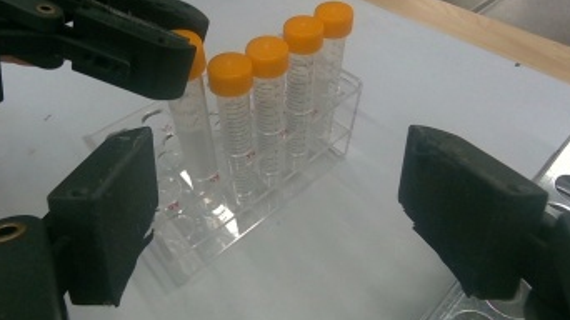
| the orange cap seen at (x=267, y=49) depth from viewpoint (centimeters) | 17 |
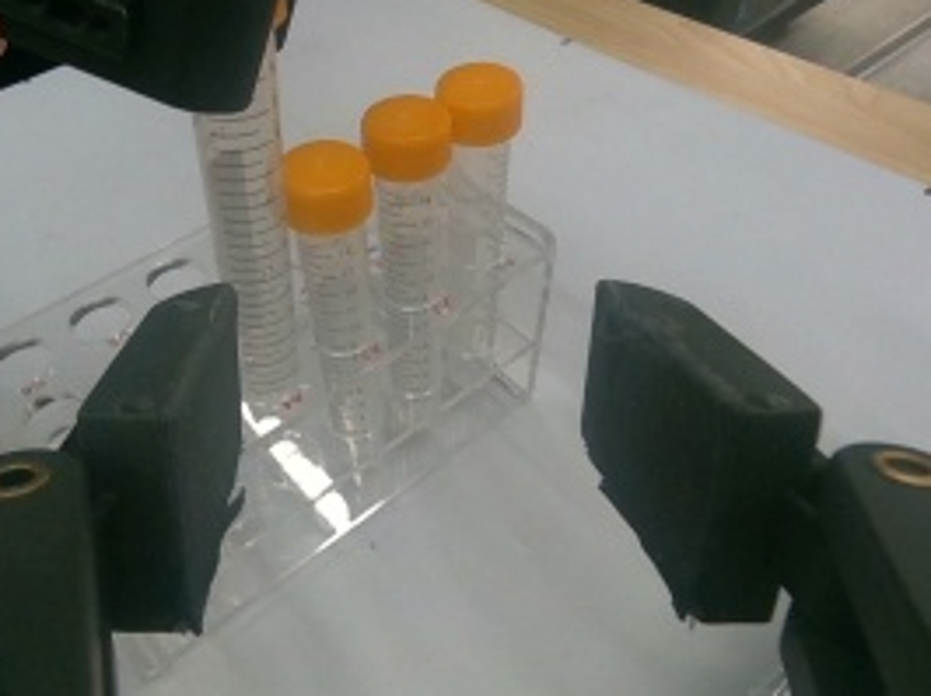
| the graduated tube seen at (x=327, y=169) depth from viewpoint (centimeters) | 16 |
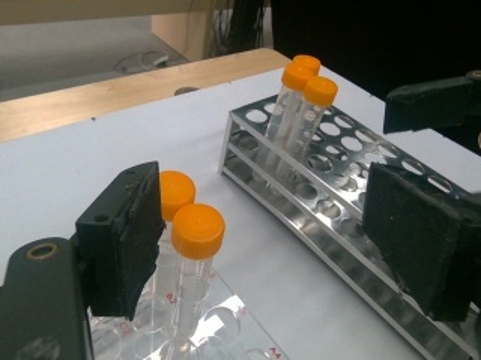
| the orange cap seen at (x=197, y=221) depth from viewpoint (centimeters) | 13 |
